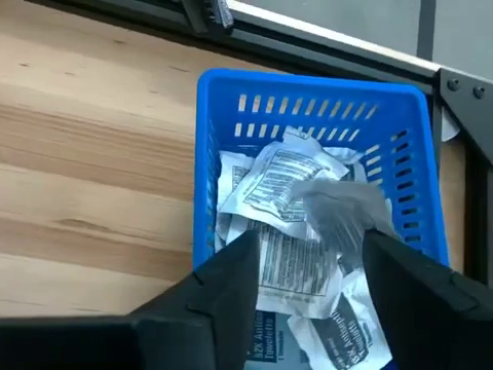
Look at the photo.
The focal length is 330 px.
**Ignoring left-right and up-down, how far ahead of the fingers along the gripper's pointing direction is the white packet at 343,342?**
Approximately 18 millimeters.

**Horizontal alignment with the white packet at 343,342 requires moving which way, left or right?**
Right for the white packet at 343,342.

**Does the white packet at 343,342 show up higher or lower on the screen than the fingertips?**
In the picture, the white packet at 343,342 appears lower than the fingertips.

